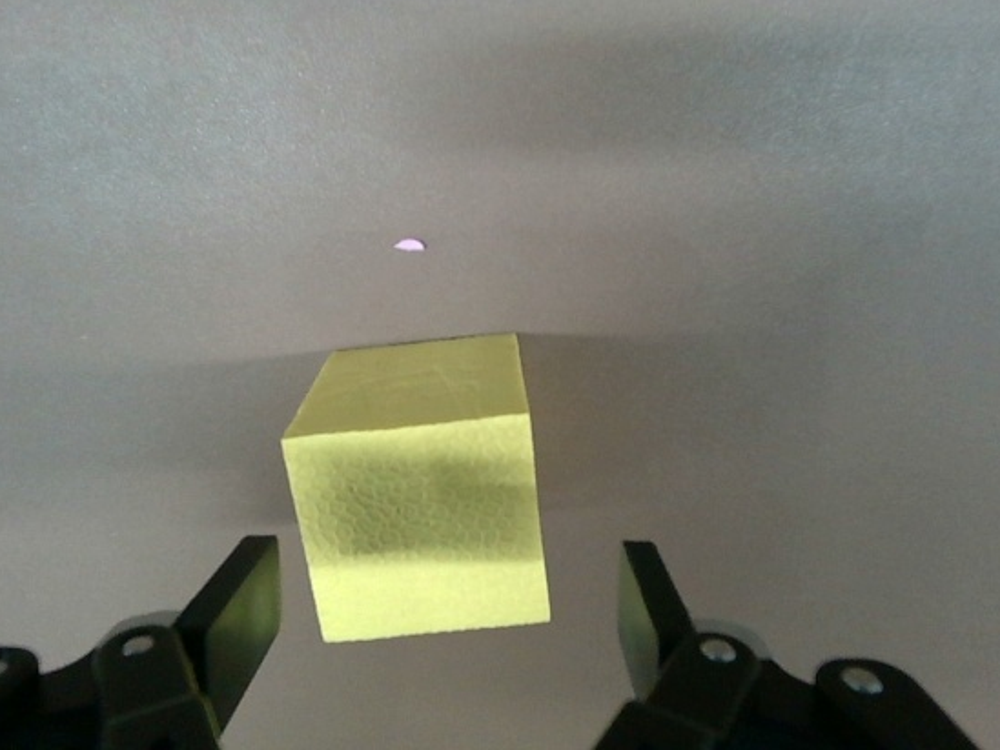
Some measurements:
<question>Judging by the image, how wide do you think the yellow block is?
Options: 171 millimetres | 84 millimetres | 59 millimetres | 120 millimetres</question>
<answer>59 millimetres</answer>
<question>Report the depth value at the yellow block.
Options: 173 millimetres | 88 millimetres | 23 millimetres | 45 millimetres</question>
<answer>173 millimetres</answer>
<question>What's the real length of the yellow block, longest dimension?
Options: 361 millimetres | 83 millimetres | 40 millimetres | 174 millimetres</question>
<answer>83 millimetres</answer>
